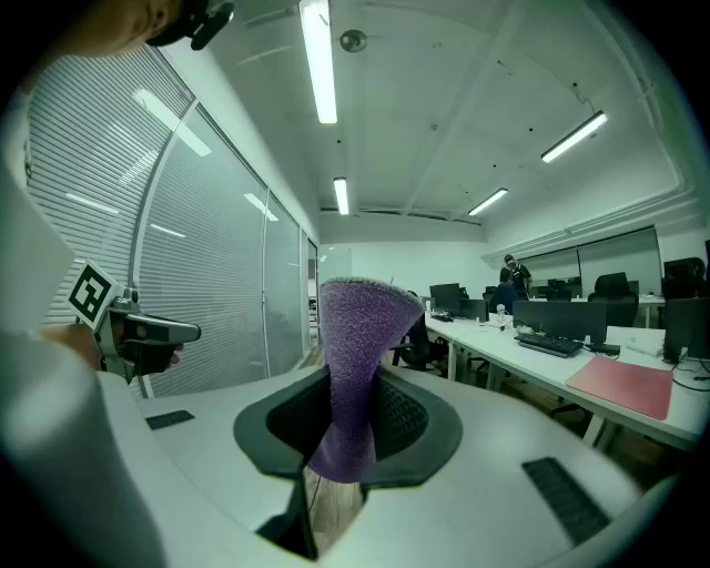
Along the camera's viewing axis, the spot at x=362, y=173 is 3.127 m out.
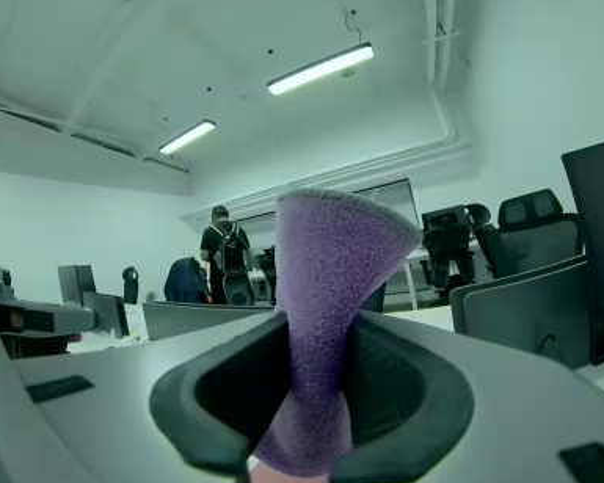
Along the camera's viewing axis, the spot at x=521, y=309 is 0.361 m out.
